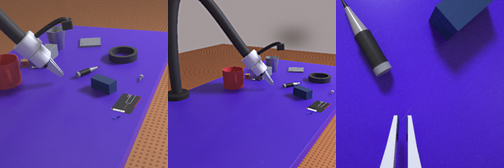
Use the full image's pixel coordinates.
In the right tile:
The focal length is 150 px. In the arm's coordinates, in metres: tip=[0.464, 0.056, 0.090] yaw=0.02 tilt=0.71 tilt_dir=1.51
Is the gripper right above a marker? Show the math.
Marker: at (367, 44)
Where the gripper would land, going straight down: (401, 113)
Gap right in the image ≈ -0.035 m
Gap up in the image ≈ 0.072 m
Image right, in the arm's axes = (cos(yaw), sin(yaw)) = (cos(0.02), sin(0.02)) = (1.000, 0.020)
Image up, in the arm's axes = (-sin(yaw), cos(yaw)) = (-0.020, 1.000)
Move = gap right × image right + gap up × image up = -0.035 × (1.000, 0.020) + 0.072 × (-0.020, 1.000) = (-0.036, 0.071) m
New position = tip + move = (0.464, 0.056) + (-0.036, 0.071) = (0.428, 0.127) m
Distance to move = √((-0.036)² + 0.071²) = 0.080 m
Lined up (within 0.02 m)? 0.080 ≥ 0.02, so no
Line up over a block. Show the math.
Block: at (465, 3)
Where the gripper would land, going straight down: (401, 113)
Gap right in the image ≈ 0.059 m
Gap up in the image ≈ 0.109 m
Image right, in the arm's axes = (cos(yaw), sin(yaw)) = (cos(0.02), sin(0.02)) = (1.000, 0.020)
Image up, in the arm's axes = (-sin(yaw), cos(yaw)) = (-0.020, 1.000)
Move = gap right × image right + gap up × image up = 0.059 × (1.000, 0.020) + 0.109 × (-0.020, 1.000) = (0.057, 0.110) m
New position = tip + move = (0.464, 0.056) + (0.057, 0.110) = (0.521, 0.166) m
Distance to move = √(0.057² + 0.110²) = 0.124 m
Already lined up (within 0.02 m)? 0.124 ≥ 0.02, so no
